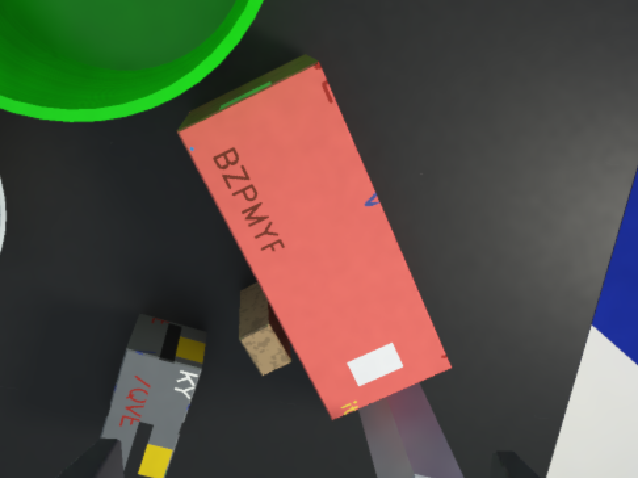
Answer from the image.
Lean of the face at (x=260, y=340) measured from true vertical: 90 deg
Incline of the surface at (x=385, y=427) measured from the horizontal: 90 deg
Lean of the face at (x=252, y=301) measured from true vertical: 0 deg
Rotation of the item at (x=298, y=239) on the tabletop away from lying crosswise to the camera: 65 deg
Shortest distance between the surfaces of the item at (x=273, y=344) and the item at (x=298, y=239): 0.5 centimeters
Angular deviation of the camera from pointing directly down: 19 deg
